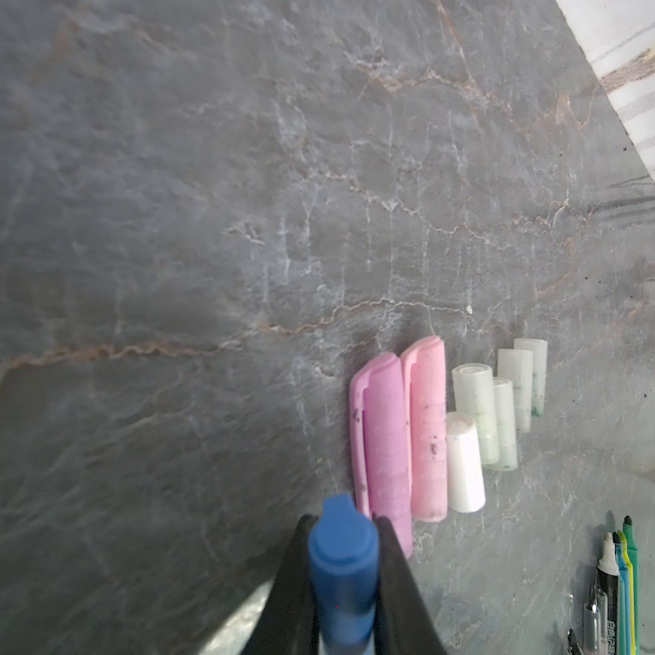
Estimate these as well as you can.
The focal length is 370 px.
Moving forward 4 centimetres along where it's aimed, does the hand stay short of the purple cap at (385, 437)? no
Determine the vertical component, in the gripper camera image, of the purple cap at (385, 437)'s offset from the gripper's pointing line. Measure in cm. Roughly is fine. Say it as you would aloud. up: one centimetre
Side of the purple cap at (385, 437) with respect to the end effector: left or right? right
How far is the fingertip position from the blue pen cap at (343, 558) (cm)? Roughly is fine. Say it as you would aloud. three centimetres
